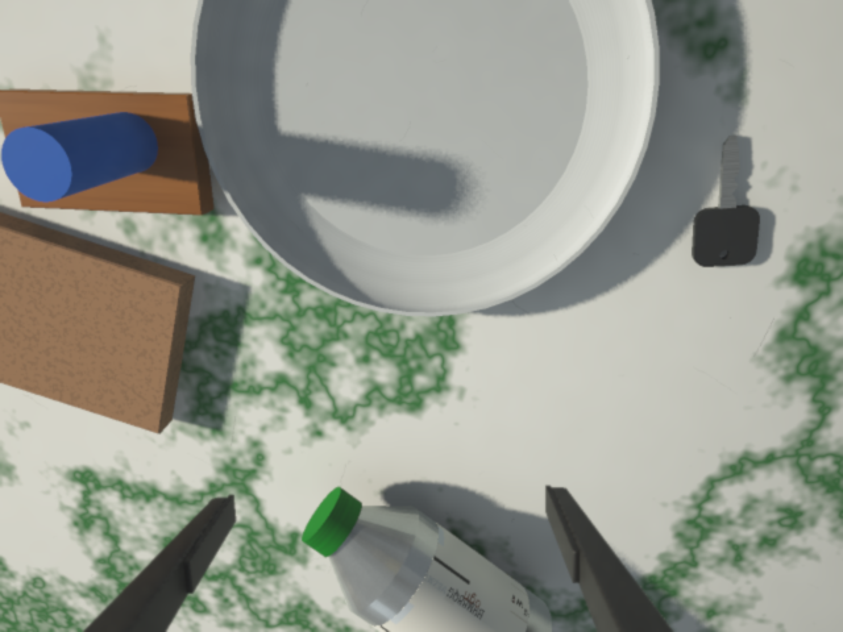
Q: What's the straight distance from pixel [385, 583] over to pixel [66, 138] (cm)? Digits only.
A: 22
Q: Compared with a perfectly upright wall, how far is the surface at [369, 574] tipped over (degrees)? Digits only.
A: 55
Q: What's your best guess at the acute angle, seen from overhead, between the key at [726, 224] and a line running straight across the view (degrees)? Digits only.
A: 84
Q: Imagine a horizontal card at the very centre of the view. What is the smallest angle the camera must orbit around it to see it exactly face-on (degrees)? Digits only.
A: 24
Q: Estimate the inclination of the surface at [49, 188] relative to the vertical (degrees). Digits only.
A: 90
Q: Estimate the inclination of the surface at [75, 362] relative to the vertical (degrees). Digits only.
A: 90
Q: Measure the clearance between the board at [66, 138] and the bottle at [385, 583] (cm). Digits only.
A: 14
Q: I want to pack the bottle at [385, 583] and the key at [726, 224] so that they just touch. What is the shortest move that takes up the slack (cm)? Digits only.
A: 17
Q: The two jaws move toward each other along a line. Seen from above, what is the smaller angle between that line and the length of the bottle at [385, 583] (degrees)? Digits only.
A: 41
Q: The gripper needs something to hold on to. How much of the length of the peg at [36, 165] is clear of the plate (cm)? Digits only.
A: 6
